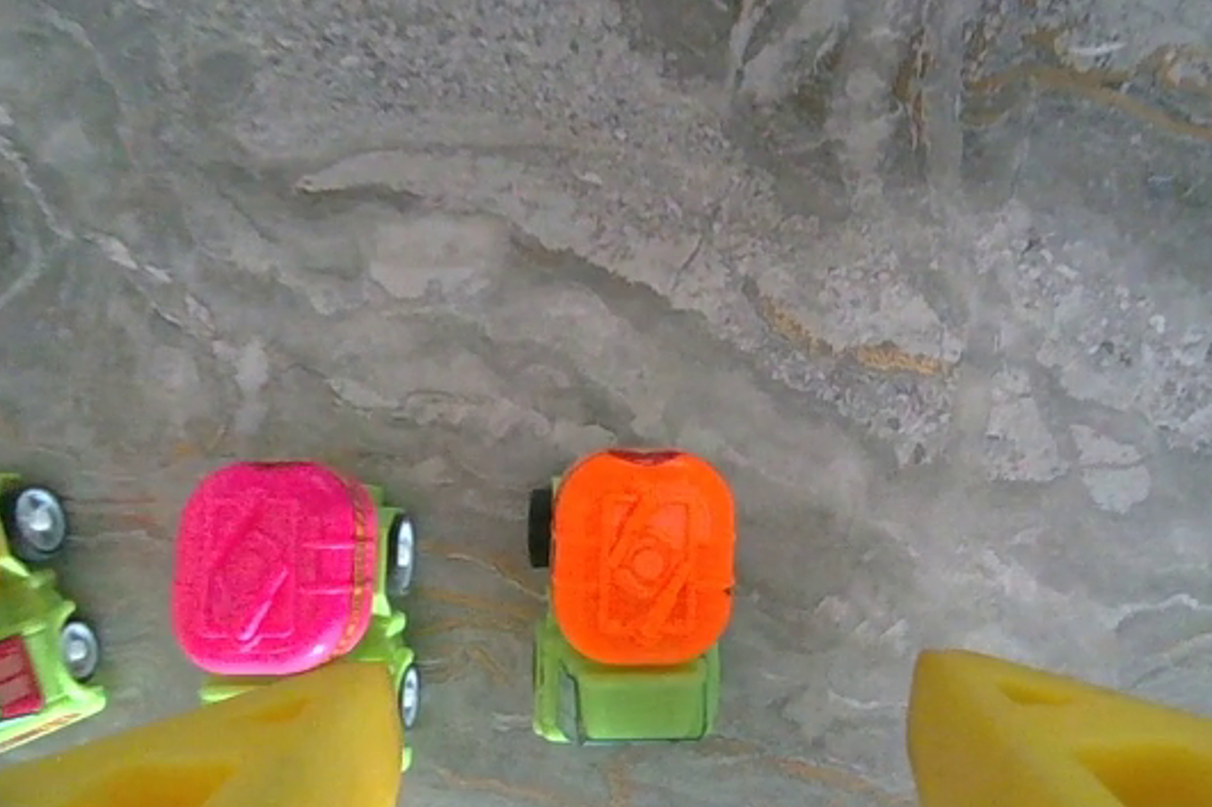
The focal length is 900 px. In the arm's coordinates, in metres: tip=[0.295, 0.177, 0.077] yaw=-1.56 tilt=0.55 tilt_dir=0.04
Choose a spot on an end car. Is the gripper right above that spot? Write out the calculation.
End car: pixel (636, 579)
Going straight down, the gripper lands at: (658, 646)
Gap right in the picture ≈ -0.003 m
Gap up in the picture ≈ 0.009 m
Picture right, in the arm's axes = (cos(yaw), sin(yaw)) = (cos(-1.56), sin(-1.56)) = (0.011, -1.000)
Picture up, in the arm's axes = (-sin(yaw), cos(yaw)) = (1.000, 0.011)
Move = gap right × picture right + gap up × picture up = -0.003 × (0.011, -1.000) + 0.009 × (1.000, 0.011) = (0.009, 0.003) m
Target = tip + move = (0.295, 0.177) + (0.009, 0.003) = (0.304, 0.180) m
Length of the move = √(0.009² + 0.003²) = 0.009 m
Lined up (within 0.02 m)? 0.009 < 0.02, so yes
